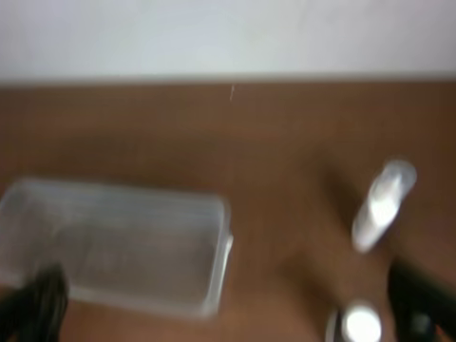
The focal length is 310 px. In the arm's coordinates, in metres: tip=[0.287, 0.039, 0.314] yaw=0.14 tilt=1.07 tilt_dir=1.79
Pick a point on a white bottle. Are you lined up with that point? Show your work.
White bottle: at (393, 183)
Going straight down, the gripper lands: below the image
Offset right in the image ≈ 0.162 m
Offset up in the image ≈ 0.151 m
Image right, in the arm's axes = (cos(yaw), sin(yaw)) = (cos(0.14), sin(0.14)) = (0.990, 0.140)
Image up, in the arm's axes = (-sin(yaw), cos(yaw)) = (-0.140, 0.990)
Move = offset right * image right + offset up * image up = 0.162 * (0.990, 0.140) + 0.151 * (-0.140, 0.990) = (0.139, 0.172) m
New position = tip + move = (0.287, 0.039) + (0.139, 0.172) = (0.426, 0.211) m
Length of the move = sqrt(0.139^2 + 0.172^2) = 0.221 m
Lined up (within 0.02 m)? 0.221 >= 0.02, so no
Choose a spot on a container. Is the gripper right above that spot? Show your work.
Container: at (138, 241)
Going straight down, the gripper lands: below the image
Offset right in the image ≈ -0.163 m
Offset up in the image ≈ 0.159 m
Image right, in the arm's axes = (cos(yaw), sin(yaw)) = (cos(0.14), sin(0.14)) = (0.990, 0.140)
Image up, in the arm's axes = (-sin(yaw), cos(yaw)) = (-0.140, 0.990)
Move = offset right * image right + offset up * image up = -0.163 * (0.990, 0.140) + 0.159 * (-0.140, 0.990) = (-0.184, 0.135) m
New position = tip + move = (0.287, 0.039) + (-0.184, 0.135) = (0.103, 0.174) m
Length of the move = sqrt((-0.184)^2 + 0.135^2) = 0.228 m
Lined up (within 0.02 m)? 0.228 >= 0.02, so no
